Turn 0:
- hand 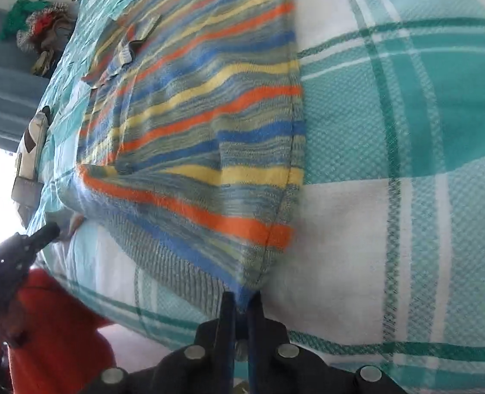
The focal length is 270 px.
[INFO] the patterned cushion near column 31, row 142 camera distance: 63.5cm
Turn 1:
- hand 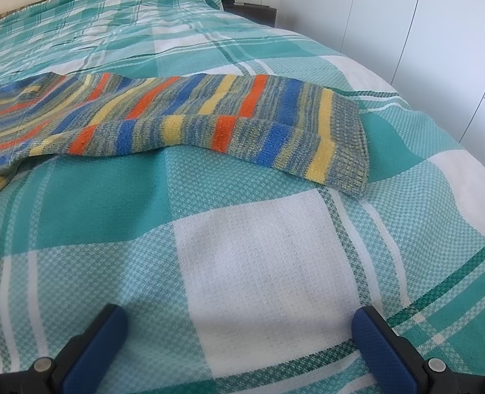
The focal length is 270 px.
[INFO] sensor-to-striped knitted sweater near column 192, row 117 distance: 14.6cm
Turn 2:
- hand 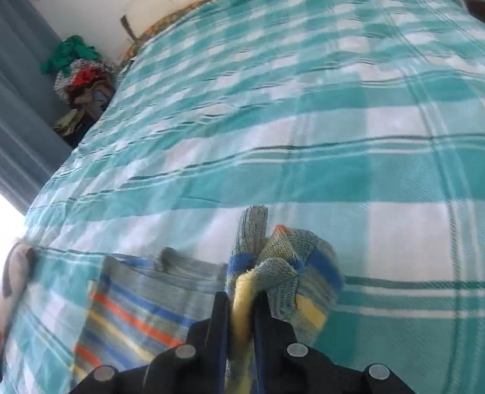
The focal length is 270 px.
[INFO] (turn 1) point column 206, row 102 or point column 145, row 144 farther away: point column 206, row 102
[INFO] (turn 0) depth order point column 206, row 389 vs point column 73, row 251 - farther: point column 73, row 251
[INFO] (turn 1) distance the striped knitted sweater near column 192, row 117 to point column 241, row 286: 9.8cm
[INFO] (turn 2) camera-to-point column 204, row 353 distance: 7.0cm
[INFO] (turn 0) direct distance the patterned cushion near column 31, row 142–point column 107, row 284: 73.4cm
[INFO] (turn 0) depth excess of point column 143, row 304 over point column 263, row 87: 2.4cm
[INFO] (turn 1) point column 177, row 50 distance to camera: 29.0cm
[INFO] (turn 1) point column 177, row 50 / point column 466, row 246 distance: 34.2cm
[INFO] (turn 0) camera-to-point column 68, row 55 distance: 90.8cm
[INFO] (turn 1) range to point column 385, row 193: 13.7cm
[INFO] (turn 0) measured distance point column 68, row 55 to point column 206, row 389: 136.9cm
